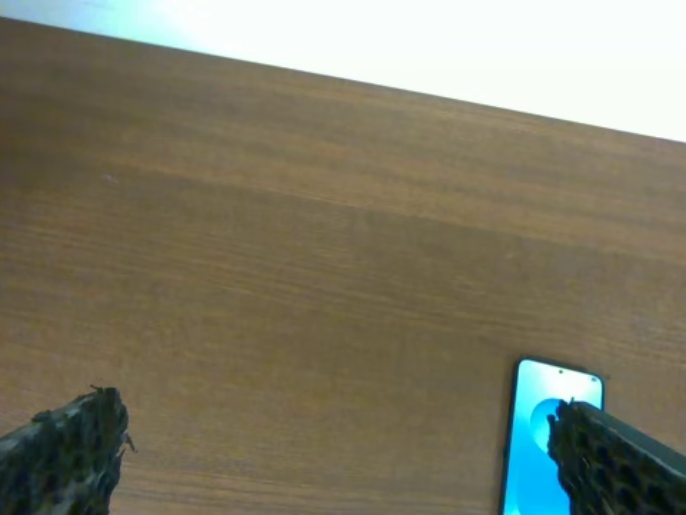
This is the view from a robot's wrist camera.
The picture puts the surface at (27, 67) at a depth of 470 millimeters.
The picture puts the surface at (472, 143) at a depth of 478 millimeters.
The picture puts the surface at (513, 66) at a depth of 445 millimeters.
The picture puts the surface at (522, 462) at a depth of 360 millimeters.
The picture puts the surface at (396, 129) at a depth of 476 millimeters.
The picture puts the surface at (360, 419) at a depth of 371 millimeters.
